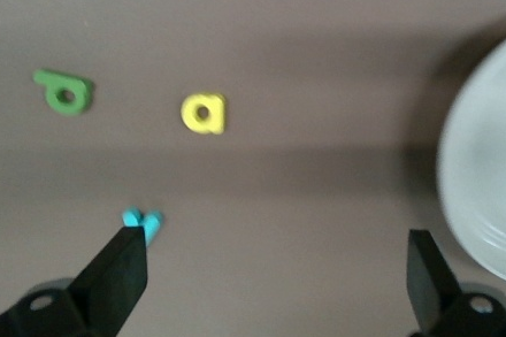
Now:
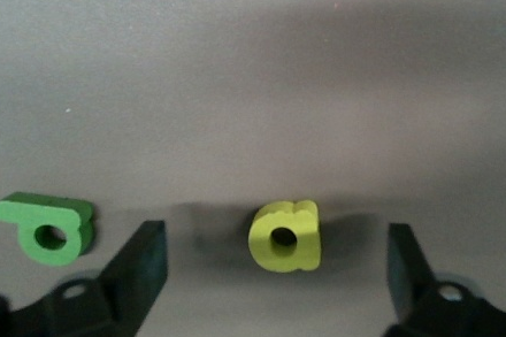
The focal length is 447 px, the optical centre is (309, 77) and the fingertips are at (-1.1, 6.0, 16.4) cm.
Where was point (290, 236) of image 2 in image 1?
[206, 111]
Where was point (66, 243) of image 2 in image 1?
[74, 101]
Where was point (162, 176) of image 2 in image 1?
[136, 68]
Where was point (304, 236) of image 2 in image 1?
[215, 112]
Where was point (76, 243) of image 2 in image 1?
[81, 101]
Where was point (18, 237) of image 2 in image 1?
[46, 93]
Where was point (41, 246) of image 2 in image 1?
[59, 101]
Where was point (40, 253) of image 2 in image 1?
[58, 105]
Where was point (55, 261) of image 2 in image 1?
[66, 112]
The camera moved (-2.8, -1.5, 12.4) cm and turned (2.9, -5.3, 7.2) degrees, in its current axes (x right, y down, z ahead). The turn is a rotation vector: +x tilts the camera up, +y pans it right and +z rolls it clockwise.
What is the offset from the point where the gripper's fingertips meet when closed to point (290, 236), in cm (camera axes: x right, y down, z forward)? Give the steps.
In image 1: (206, 111)
Lens distortion: small
Without the rotation = (206, 111) rotated by (-2.9, 5.3, -7.2) degrees = (255, 143)
Parallax in y = 143 - 236 = -93 px
Pixels from centre = 143 - 77 = 66 px
Depth = (focal length × move down - pixels from centre × move ahead) / parallax = (447 × (-1.5) - 66 × 12.4) / (-93) = (-670.5 - 818.4) / (-93) = -1488.9 / (-93) = 16.0 cm
Right of the camera = (x - centre x) × depth / focal length = (290 - 309) × 16.0 / 447 = -0.7 cm
Down from the camera = (y - centre y) × depth / focal length = (236 - 77) × 16.0 / 447 = 5.7 cm
From the fingertips = (right, down, depth) - fingertips = (-0.7, 5.7, 16.0) - (-1.1, 6.0, 16.4) = (0.4, -0.3, -0.4) cm
Would closing now pinch that exact spot? yes
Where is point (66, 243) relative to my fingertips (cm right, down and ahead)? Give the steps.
In image 1: (74, 101)
Lens distortion: small
Without the rotation = (74, 101) rotated by (-2.9, 5.3, -7.2) degrees = (129, 148)
Parallax in y = 148 - 243 = -95 px
Pixels from centre = 148 - 77 = 71 px
Depth = (focal length × move down - pixels from centre × move ahead) / parallax = (447 × (-1.5) - 71 × 12.4) / (-95) = (-670.5 - 880.4) / (-95) = -1550.9 / (-95) = 16.3 cm
Right of the camera = (x - centre x) × depth / focal length = (66 - 309) × 16.3 / 447 = -8.9 cm
Down from the camera = (y - centre y) × depth / focal length = (243 - 77) × 16.3 / 447 = 6.1 cm
From the fingertips = (right, down, depth) - fingertips = (-8.9, 6.1, 16.3) - (-1.1, 6.0, 16.4) = (-7.8, 0.1, -0.1) cm
Would closing now pinch that exact spot? no
